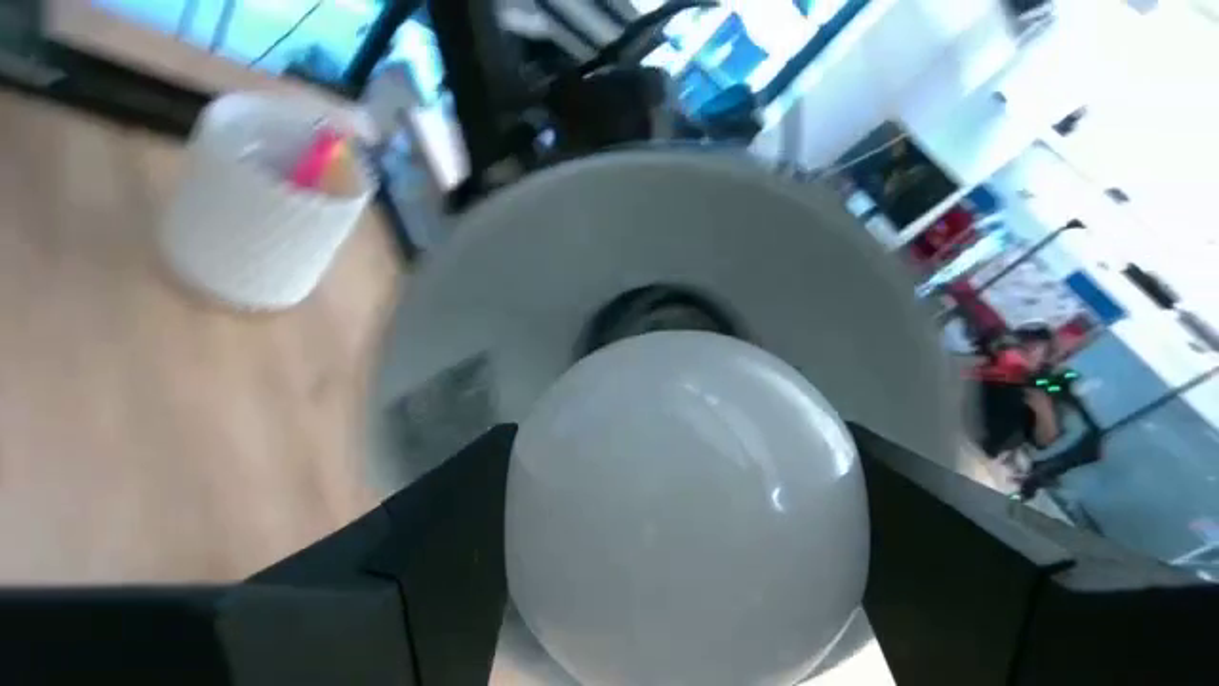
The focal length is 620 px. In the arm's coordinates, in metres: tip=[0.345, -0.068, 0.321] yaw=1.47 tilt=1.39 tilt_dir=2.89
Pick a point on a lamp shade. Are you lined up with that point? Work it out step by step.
Lamp shade: at (665, 267)
Going straight down, the gripper lands: below the image
Error right in the image ≈ -0.001 m
Error up in the image ≈ 0.064 m
Image right, in the arm's axes = (cos(yaw), sin(yaw)) = (cos(1.47), sin(1.47)) = (0.101, 0.995)
Image up, in the arm's axes = (-sin(yaw), cos(yaw)) = (-0.995, 0.101)
Move = error right · image right + error up · image up = -0.001 · (0.101, 0.995) + 0.064 · (-0.995, 0.101) = (-0.064, 0.005) m
Target = tip + move = (0.345, -0.068) + (-0.064, 0.005) = (0.281, -0.063) m
Distance to move = √((-0.064)² + 0.005²) = 0.064 m
Lined up (within 0.02 m)? 0.064 ≥ 0.02, so no
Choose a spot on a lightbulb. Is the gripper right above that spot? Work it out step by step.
Lightbulb: at (680, 500)
Going straight down, the gripper lands: below the image
Error right in the image ≈ -0.013 m
Error up in the image ≈ -0.025 m (measured in the arm's xy plane; from this camera angle, the point appears above the landing spot)
Image right, in the arm's axes = (cos(yaw), sin(yaw)) = (cos(1.47), sin(1.47)) = (0.101, 0.995)
Image up, in the arm's axes = (-sin(yaw), cos(yaw)) = (-0.995, 0.101)
Move = error right · image right + error up · image up = -0.013 · (0.101, 0.995) + (-0.025) · (-0.995, 0.101) = (0.024, -0.015) m
Target = tip + move = (0.345, -0.068) + (0.024, -0.015) = (0.369, -0.083) m
Distance to move = √(0.024² + (-0.015)²) = 0.028 m
Lined up (within 0.02 m)? 0.028 ≥ 0.02, so no
